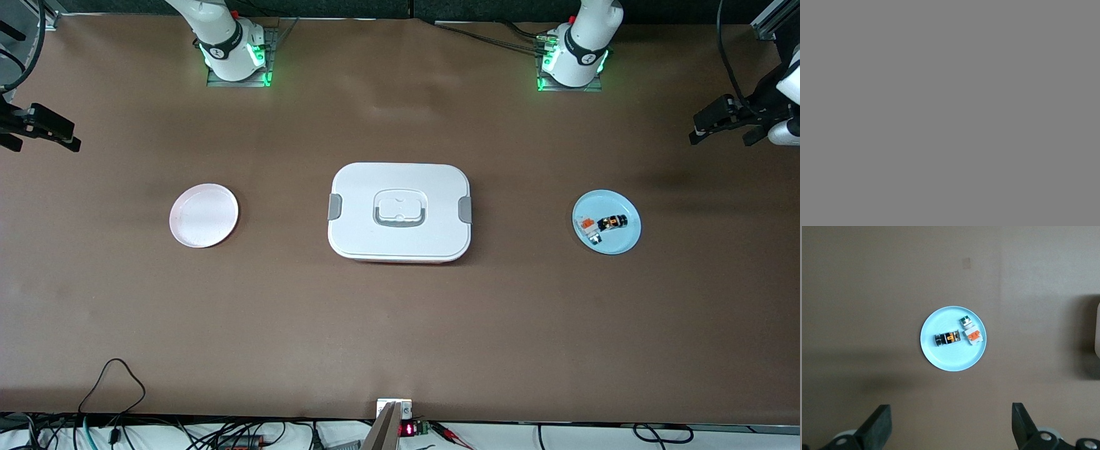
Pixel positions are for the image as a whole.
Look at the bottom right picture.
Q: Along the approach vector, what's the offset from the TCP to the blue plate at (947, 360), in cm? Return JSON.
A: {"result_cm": 42.2}
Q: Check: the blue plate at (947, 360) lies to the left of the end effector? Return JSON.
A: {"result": true}
